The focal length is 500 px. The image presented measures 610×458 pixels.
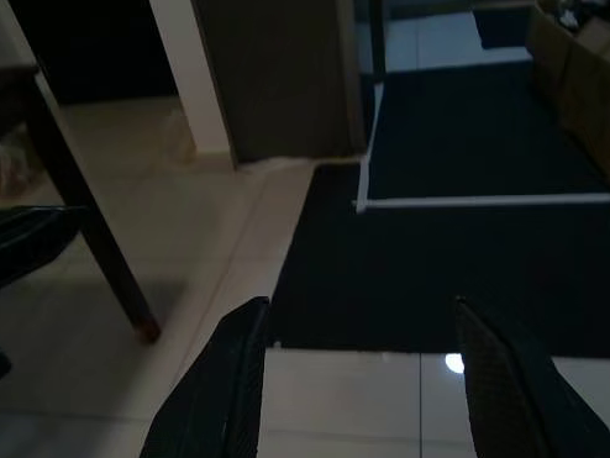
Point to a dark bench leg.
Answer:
(91, 211)

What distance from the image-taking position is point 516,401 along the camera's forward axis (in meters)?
0.079

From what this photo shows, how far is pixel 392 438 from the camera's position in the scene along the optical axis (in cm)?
88.1

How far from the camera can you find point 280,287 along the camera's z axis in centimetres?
125.8

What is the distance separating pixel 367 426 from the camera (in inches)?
35.72

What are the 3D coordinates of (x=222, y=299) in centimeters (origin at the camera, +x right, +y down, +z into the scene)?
(-20.5, 17.7, 125.6)

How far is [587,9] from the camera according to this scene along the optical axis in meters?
1.535

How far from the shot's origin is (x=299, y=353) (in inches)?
42.08

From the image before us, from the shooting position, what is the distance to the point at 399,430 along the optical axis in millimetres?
891

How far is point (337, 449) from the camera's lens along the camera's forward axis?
0.880m

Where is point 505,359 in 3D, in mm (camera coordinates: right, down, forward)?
(33, 22, 83)
